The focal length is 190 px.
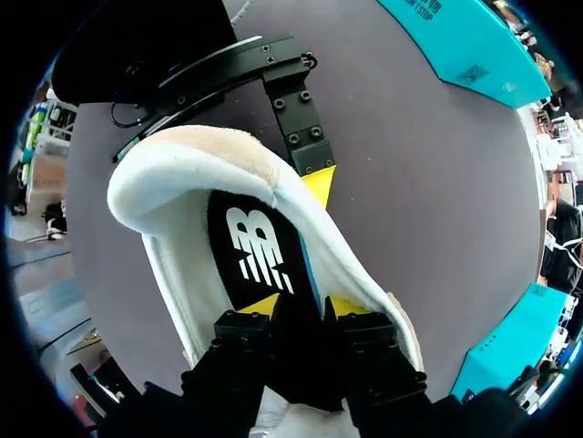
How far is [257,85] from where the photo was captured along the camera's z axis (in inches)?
5.54

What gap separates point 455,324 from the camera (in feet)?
0.553

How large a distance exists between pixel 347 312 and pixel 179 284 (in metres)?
0.095

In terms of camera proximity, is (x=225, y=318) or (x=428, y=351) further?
(x=428, y=351)

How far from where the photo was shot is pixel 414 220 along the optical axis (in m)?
0.156

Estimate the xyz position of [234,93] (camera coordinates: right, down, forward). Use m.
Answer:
(-0.066, -0.122, 0.140)

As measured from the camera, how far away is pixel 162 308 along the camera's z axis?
150 mm

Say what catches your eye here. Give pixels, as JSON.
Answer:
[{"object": "shoe", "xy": [181, 169]}, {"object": "black insole", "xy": [259, 252]}]

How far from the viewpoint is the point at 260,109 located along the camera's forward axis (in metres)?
0.143

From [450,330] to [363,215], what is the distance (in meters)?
0.206

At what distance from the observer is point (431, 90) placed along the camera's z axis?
0.485ft

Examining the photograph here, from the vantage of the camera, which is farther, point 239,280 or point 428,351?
point 428,351

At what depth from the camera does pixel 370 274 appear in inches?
6.17

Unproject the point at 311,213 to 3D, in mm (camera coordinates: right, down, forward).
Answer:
(3, -4, 69)

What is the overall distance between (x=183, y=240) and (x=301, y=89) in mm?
104

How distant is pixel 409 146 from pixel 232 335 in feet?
0.643

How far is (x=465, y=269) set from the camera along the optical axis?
0.535ft

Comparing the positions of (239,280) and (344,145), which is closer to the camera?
(239,280)
